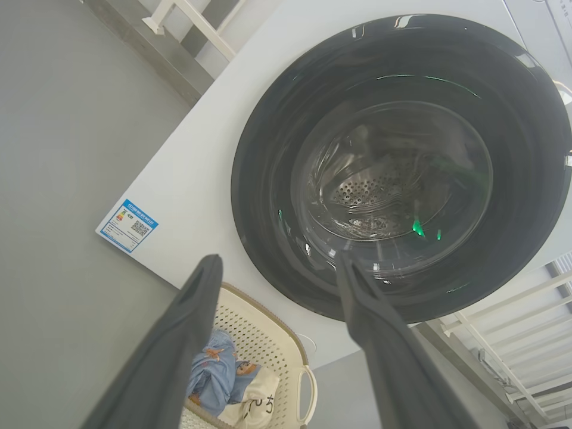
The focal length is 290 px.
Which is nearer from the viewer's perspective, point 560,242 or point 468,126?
point 468,126

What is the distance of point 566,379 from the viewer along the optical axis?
6.585 ft

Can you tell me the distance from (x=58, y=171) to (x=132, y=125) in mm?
315

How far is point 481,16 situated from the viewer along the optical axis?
339mm

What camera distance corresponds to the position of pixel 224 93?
405 millimetres

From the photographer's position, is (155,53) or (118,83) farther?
(155,53)

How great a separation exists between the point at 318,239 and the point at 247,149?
0.732 feet

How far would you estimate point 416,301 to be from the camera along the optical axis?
0.519 metres

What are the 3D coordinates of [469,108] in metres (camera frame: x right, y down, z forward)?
(0.239, -0.138, 0.378)

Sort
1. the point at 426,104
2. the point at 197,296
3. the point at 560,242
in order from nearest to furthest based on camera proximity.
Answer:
1. the point at 197,296
2. the point at 426,104
3. the point at 560,242

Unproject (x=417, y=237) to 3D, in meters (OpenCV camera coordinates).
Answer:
(0.240, 0.043, 0.526)

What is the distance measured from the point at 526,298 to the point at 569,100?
181.3cm

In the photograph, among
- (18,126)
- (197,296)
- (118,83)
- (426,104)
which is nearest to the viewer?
(197,296)

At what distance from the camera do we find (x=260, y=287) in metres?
0.587

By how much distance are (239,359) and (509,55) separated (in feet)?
2.288

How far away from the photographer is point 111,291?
52.8 cm

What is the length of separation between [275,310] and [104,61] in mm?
973

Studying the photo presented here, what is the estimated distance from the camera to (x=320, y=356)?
27.43 inches

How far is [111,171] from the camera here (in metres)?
0.698

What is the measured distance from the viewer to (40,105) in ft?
2.169

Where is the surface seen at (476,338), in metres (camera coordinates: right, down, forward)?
(1.273, 0.826, 1.866)

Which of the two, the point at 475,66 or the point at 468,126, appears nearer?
the point at 475,66

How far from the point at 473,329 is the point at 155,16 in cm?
240.1
